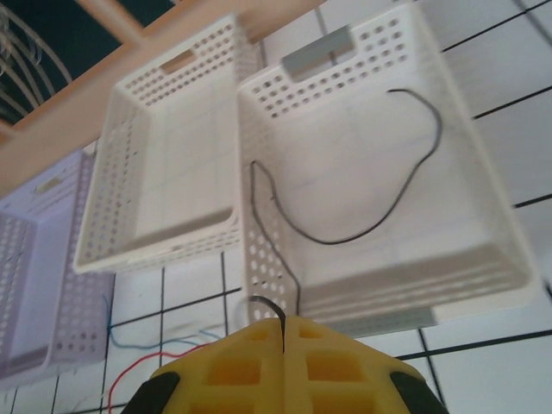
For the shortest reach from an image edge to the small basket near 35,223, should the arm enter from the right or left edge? left
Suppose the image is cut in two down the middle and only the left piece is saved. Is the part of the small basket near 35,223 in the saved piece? yes
